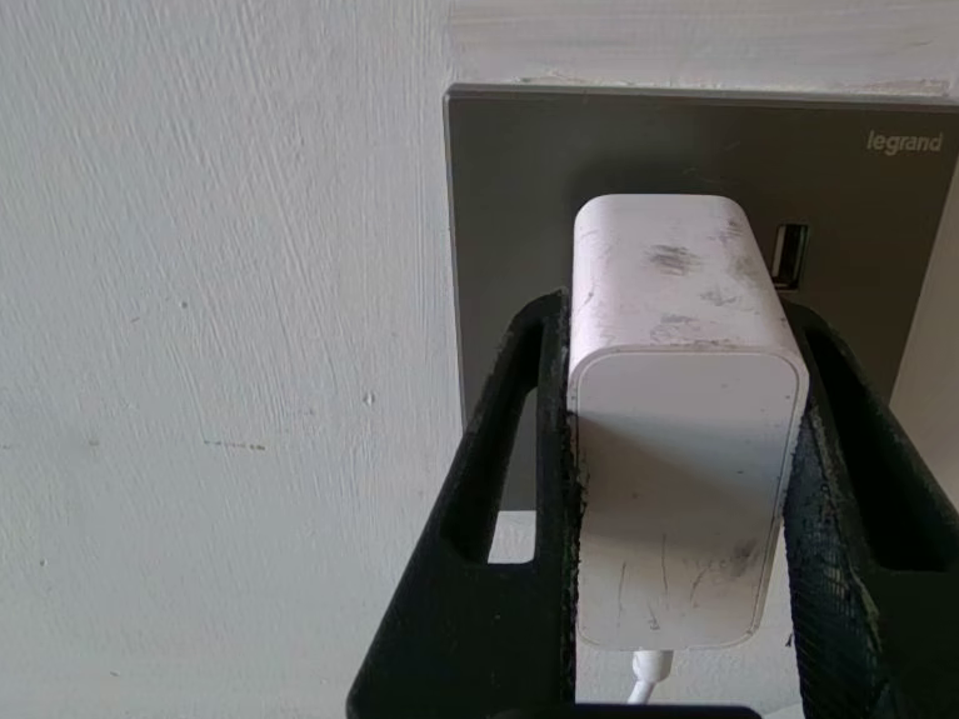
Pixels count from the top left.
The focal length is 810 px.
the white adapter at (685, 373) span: 0.07 m
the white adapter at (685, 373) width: 0.03 m
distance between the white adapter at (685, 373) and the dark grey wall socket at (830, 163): 0.06 m
